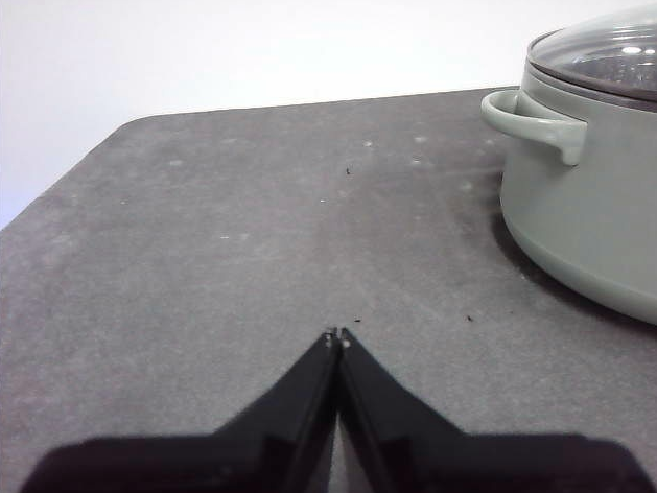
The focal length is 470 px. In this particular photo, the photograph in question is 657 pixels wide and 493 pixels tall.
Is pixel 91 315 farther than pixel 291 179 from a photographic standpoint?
No

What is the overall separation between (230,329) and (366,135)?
367mm

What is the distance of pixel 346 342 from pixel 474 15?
2.387ft

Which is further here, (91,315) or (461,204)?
(461,204)

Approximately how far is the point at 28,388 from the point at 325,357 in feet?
0.85

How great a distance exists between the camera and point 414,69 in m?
0.75

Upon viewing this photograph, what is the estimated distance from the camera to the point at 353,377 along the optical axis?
99 millimetres

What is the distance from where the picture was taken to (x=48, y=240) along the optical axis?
17.30 inches

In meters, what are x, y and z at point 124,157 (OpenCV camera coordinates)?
(-0.261, -0.115, 0.615)

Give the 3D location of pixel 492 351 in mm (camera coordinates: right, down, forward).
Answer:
(98, 63, 281)

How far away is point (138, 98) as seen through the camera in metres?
0.74

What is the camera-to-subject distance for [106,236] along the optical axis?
43.8 cm

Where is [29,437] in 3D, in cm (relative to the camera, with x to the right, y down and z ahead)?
(-16.1, 10.3, 25.8)

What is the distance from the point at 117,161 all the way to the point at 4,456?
1.407 feet

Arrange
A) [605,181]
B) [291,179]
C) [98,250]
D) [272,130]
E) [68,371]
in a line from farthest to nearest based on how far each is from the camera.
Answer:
1. [272,130]
2. [291,179]
3. [98,250]
4. [68,371]
5. [605,181]

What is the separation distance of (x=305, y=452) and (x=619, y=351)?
0.844 ft

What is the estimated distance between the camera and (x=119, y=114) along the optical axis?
2.451 feet

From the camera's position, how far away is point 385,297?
331mm

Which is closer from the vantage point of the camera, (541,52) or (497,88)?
(541,52)

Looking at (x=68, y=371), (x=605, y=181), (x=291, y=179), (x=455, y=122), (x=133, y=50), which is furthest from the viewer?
(x=133, y=50)

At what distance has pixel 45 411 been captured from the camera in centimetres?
27.3

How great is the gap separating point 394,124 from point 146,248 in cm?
36.4

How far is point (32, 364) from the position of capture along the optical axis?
30.5 cm
